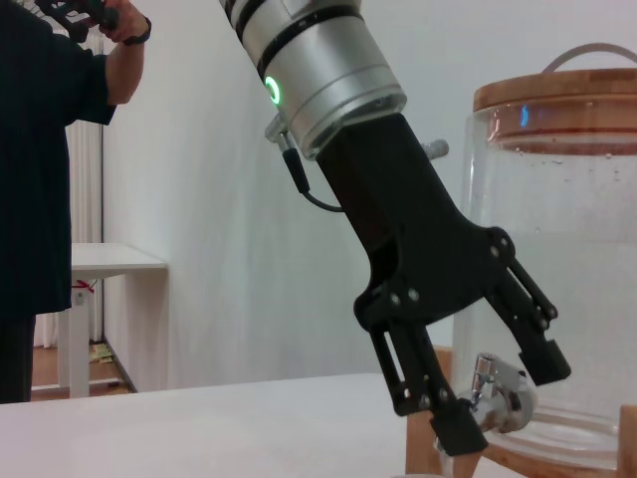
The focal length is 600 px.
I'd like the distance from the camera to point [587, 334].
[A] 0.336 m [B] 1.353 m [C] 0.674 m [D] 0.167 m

A

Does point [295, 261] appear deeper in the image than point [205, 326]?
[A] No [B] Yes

A

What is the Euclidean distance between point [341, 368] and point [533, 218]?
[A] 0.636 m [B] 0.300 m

A

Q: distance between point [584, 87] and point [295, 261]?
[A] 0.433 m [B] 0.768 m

B

